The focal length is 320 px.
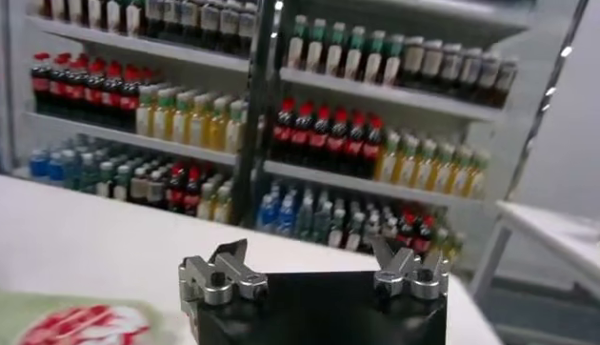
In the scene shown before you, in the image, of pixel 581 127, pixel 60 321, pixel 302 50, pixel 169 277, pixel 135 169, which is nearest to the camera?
pixel 60 321

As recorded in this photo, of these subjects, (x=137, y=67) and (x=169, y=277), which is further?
(x=137, y=67)

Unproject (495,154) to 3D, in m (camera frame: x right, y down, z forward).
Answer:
(0.756, -0.068, 1.205)

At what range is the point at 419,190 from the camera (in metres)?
1.24

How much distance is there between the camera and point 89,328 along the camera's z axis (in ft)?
0.97

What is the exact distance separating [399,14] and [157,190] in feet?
4.00

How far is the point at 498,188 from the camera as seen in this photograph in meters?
1.17

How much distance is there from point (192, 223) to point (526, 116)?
1167 mm

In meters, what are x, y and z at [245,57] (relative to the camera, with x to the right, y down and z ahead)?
(-0.209, -0.437, 1.208)

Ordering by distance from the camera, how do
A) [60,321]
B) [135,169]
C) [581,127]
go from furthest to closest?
[581,127]
[135,169]
[60,321]

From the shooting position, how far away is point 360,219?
1.27 meters

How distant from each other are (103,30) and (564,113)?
224.6 cm

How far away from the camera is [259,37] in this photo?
104.8cm

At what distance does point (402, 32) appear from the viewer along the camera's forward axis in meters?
1.39

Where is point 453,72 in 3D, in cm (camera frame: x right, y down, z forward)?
(57.2, -36.9, 116.5)

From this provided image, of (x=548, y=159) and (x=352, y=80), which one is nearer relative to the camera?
(x=352, y=80)

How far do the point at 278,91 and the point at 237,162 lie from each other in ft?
1.02

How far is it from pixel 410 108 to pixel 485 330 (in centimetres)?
122.5

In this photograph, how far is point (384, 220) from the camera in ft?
4.27

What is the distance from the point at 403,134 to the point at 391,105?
0.25 metres

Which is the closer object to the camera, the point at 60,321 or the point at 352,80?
the point at 60,321

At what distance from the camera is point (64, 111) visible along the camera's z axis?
1281mm

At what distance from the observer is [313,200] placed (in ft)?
4.52
